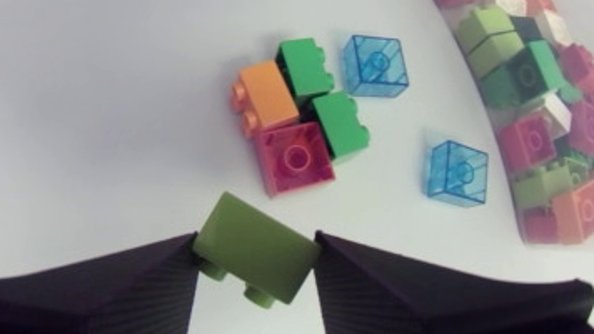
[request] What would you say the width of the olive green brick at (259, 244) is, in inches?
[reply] I'd say 0.7 inches.
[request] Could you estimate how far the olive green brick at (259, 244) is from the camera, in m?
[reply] It's about 0.099 metres away.
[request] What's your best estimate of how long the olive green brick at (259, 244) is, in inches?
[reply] Maybe 1.2 inches.
